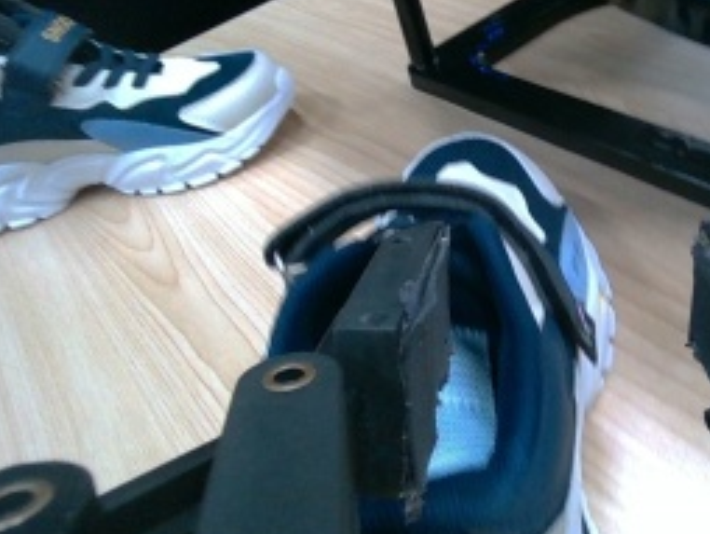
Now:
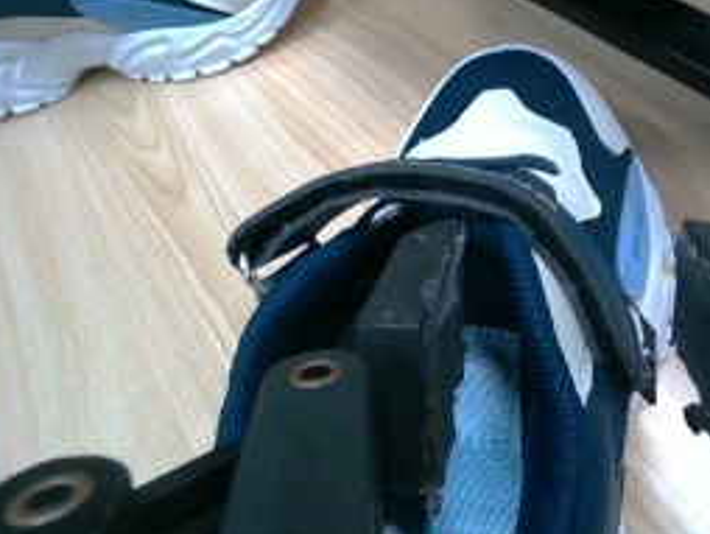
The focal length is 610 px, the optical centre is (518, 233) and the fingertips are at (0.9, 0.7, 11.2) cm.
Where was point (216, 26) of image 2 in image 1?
[207, 144]
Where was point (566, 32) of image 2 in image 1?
[510, 135]
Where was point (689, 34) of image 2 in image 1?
[610, 129]
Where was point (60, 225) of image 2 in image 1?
[55, 318]
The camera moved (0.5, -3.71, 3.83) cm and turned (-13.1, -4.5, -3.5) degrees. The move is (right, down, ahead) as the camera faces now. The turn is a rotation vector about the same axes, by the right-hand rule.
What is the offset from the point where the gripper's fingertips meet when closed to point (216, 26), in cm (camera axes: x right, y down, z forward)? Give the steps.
Same point in image 1: (207, 144)
Lens distortion: small
With the camera's turn undone = (207, 144) rotated by (13.1, 4.5, 3.5) degrees = (258, -18)
Shift in y = -18 − 26 = -44 px
Pixels from centre = -18 − 233 = -251 px
Depth = (focal length × move down − pixels from centre × move ahead) / shift = (610 × (-3.71) − (-251) × 3.83) / (-44) = (-2263.1 − (-961.33)) / (-44) = -1301.77 / (-44) = 29.6 cm
Right of the camera = (x − centre x) × depth / focal length = (216 − 518) × 29.6 / 610 = -14.7 cm
Down from the camera = (y − centre y) × depth / focal length = (26 − 233) × 29.6 / 610 = -10.0 cm
Offset = (right, down, depth) − fingertips = (-14.7, -10.0, 29.6) − (0.9, 0.7, 11.2) = (-15.6, -10.7, 18.4) cm
Between the fingers? no
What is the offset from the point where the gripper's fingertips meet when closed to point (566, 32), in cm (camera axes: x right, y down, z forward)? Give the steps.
Same point in image 1: (510, 135)
Lens distortion: small
With the camera's turn undone = (510, 135) rotated by (13.1, 4.5, 3.5) degrees = (570, -16)
Shift in y = -16 − 32 = -48 px
Pixels from centre = -16 − 233 = -249 px
Depth = (focal length × move down − pixels from centre × move ahead) / shift = (610 × (-3.71) − (-249) × 3.83) / (-48) = (-2263.1 − (-953.67)) / (-48) = -1309.43 / (-48) = 27.3 cm
Right of the camera = (x − centre x) × depth / focal length = (566 − 518) × 27.3 / 610 = 2.1 cm
Down from the camera = (y − centre y) × depth / focal length = (32 − 233) × 27.3 / 610 = -9.0 cm
Offset = (right, down, depth) − fingertips = (2.1, -9.0, 27.3) − (0.9, 0.7, 11.2) = (1.2, -9.7, 16.1) cm
Between the fingers? no
